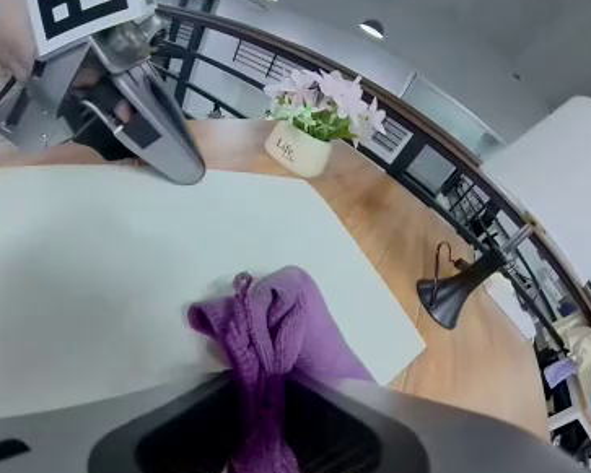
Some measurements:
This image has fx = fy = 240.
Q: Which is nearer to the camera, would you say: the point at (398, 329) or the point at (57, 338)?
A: the point at (57, 338)
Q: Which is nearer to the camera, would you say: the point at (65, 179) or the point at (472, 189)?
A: the point at (65, 179)
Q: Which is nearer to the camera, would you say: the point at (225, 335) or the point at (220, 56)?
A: the point at (225, 335)
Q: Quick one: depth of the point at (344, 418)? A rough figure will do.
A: approximately 66 mm
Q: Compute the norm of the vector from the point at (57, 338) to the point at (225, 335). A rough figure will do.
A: approximately 84 mm
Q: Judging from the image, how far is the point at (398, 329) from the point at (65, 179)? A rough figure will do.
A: approximately 301 mm
